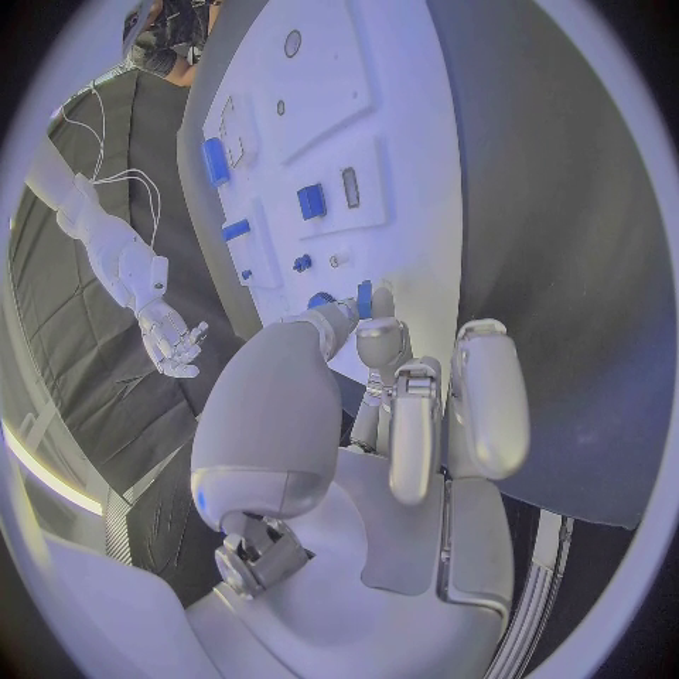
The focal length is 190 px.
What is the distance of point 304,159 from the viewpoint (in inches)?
5.75

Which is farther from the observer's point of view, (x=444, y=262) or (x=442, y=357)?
(x=442, y=357)

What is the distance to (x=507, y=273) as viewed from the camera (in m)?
0.10

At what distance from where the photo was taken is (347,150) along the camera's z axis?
0.12 meters

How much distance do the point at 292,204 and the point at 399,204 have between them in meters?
0.12

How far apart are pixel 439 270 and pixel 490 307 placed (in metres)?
0.04

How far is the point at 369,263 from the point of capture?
162 mm

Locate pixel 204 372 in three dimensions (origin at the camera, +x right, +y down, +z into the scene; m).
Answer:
(-0.930, 0.172, 1.094)

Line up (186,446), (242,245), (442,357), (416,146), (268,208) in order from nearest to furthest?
(416,146), (442,357), (268,208), (242,245), (186,446)

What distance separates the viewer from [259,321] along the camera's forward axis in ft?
1.42

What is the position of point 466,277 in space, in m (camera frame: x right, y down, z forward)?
(0.088, -0.036, 0.118)

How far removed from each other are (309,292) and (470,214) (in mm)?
193

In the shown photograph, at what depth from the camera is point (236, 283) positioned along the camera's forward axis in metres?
0.43

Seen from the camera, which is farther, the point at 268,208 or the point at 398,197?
the point at 268,208

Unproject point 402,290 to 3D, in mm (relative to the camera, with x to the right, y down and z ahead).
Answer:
(50, -34, 153)

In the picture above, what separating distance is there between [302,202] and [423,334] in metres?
0.14

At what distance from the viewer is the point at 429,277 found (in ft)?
0.44

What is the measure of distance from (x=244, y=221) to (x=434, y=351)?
0.27 meters

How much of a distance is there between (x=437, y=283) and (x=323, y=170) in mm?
118

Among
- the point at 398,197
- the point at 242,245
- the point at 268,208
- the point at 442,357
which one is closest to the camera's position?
the point at 398,197

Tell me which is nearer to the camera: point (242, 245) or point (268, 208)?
point (268, 208)

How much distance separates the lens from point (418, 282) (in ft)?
0.46

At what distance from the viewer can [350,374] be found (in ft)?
0.86
